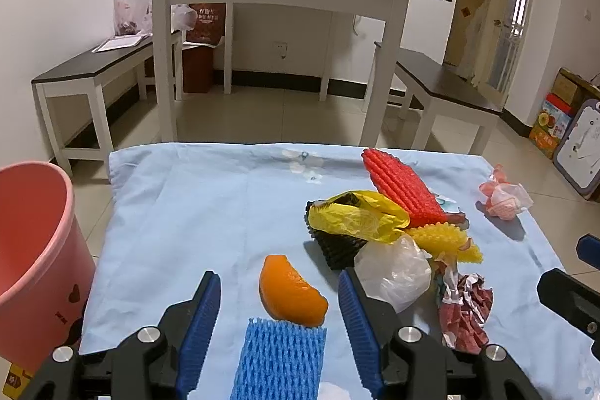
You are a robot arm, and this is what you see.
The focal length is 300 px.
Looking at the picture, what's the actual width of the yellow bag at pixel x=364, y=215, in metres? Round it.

0.03 m.

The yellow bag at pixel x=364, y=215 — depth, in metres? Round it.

0.21 m.

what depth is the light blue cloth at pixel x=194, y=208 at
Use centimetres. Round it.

29 cm.

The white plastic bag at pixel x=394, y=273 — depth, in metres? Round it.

0.20 m.

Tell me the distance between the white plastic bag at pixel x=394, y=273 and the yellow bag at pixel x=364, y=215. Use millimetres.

47 mm.

